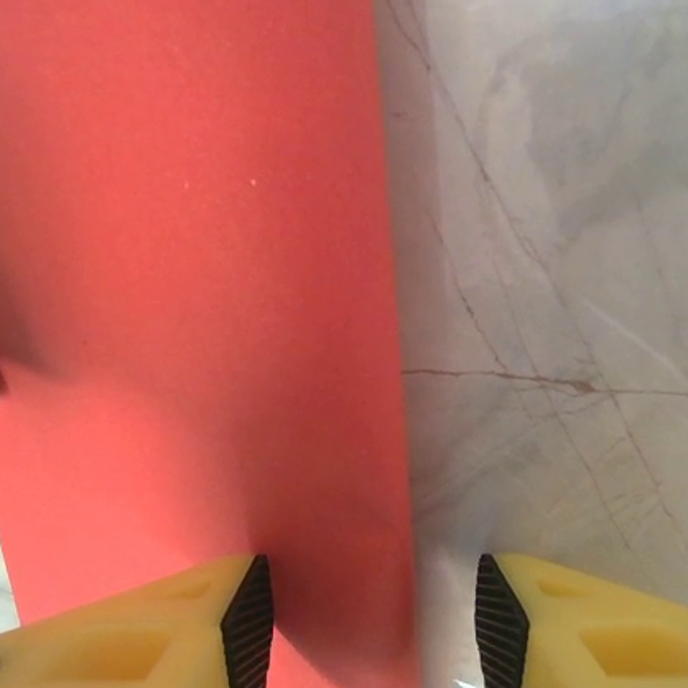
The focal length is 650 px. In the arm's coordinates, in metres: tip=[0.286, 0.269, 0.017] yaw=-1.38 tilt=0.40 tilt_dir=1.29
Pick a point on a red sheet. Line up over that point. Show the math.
Red sheet: at (116, 147)
Spot straight below the gripper: (377, 578)
Error right in the picture ≈ -0.036 m
Error up in the picture ≈ 0.061 m
Picture right, in the arm's axes = (cos(yaw), sin(yaw)) = (cos(-1.38), sin(-1.38)) = (0.190, -0.982)
Picture up, in the arm's axes = (-sin(yaw), cos(yaw)) = (0.982, 0.190)
Move = error right × picture right + error up × picture up = -0.036 × (0.190, -0.982) + 0.061 × (0.982, 0.190) = (0.053, 0.047) m
Target = tip + move = (0.286, 0.269) + (0.053, 0.047) = (0.339, 0.316) m
Length of the move = √(0.053² + 0.047²) = 0.071 m
Lined up before the move (within 0.02 m)? 0.071 ≥ 0.02, so no
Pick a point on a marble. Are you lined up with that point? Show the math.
Marble: at (642, 139)
Spot straight below the gripper: (377, 578)
Error right in the picture ≈ 0.030 m
Error up in the picture ≈ 0.060 m
Picture right, in the arm's axes = (cos(yaw), sin(yaw)) = (cos(-1.38), sin(-1.38)) = (0.190, -0.982)
Picture up, in the arm's axes = (-sin(yaw), cos(yaw)) = (0.982, 0.190)
Move = error right × picture right + error up × picture up = 0.030 × (0.190, -0.982) + 0.060 × (0.982, 0.190) = (0.065, -0.018) m
Target = tip + move = (0.286, 0.269) + (0.065, -0.018) = (0.351, 0.251) m
Length of the move = √(0.065² + (-0.018)²) = 0.067 m
Lined up (within 0.02 m)? 0.067 ≥ 0.02, so no
